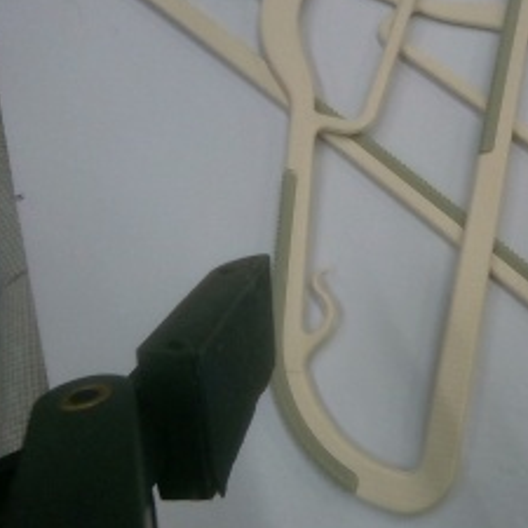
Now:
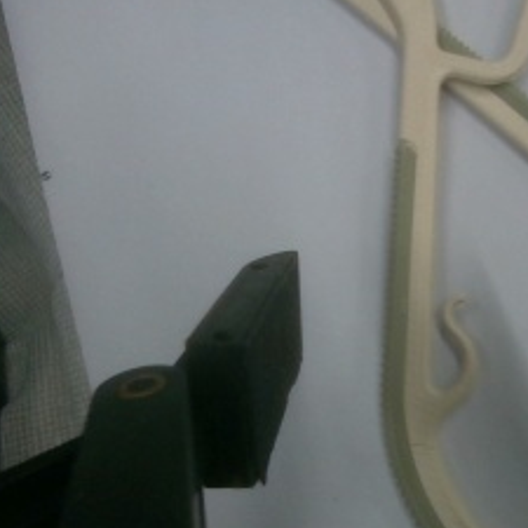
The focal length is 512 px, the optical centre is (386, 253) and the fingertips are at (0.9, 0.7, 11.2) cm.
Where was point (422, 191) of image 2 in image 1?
[299, 201]
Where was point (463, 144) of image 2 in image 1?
[330, 172]
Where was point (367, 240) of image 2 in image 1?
[261, 236]
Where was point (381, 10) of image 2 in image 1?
[277, 88]
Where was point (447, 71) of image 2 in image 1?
[320, 126]
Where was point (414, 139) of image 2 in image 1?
[296, 169]
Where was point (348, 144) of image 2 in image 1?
[250, 174]
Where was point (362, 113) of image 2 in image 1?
[261, 154]
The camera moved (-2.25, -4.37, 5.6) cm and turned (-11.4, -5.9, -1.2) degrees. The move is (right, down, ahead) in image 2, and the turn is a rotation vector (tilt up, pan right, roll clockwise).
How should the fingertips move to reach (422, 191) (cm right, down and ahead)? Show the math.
Match in image 1: (299, 201)
Lens distortion: small
Without the rotation = (299, 201) rotated by (11.4, 5.9, 1.2) degrees = (352, 94)
Parallax in y = 94 - 191 = -97 px
Pixels from centre = 94 - 253 = -159 px
Depth = (focal length * move down - pixels from centre * move ahead) / parallax = (512 * (-4.37) - (-159) * 5.6) / (-97) = (-2237.44 - (-890.4)) / (-97) = -1347.04 / (-97) = 13.9 cm
Right of the camera = (x - centre x) * depth / focal length = (422 - 386) * 13.9 / 512 = 1.0 cm
Down from the camera = (y - centre y) * depth / focal length = (191 - 253) * 13.9 / 512 = -1.7 cm
From the fingertips = (right, down, depth) - fingertips = (1.0, -1.7, 13.9) - (0.9, 0.7, 11.2) = (0.1, -2.4, 2.7) cm
Would closing now pinch that exact spot? no
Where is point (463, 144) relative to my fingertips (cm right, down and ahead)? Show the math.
Match in image 1: (330, 172)
Lens distortion: small
Without the rotation = (330, 172) rotated by (11.4, 5.9, 1.2) degrees = (384, 63)
Parallax in y = 63 - 144 = -81 px
Pixels from centre = 63 - 253 = -190 px
Depth = (focal length * move down - pixels from centre * move ahead) / parallax = (512 * (-4.37) - (-190) * 5.6) / (-81) = (-2237.44 - (-1064)) / (-81) = -1173.44 / (-81) = 14.5 cm
Right of the camera = (x - centre x) * depth / focal length = (463 - 386) * 14.5 / 512 = 2.2 cm
Down from the camera = (y - centre y) * depth / focal length = (144 - 253) * 14.5 / 512 = -3.1 cm
From the fingertips = (right, down, depth) - fingertips = (2.2, -3.1, 14.5) - (0.9, 0.7, 11.2) = (1.3, -3.8, 3.3) cm
Would closing now pinch that exact spot? no
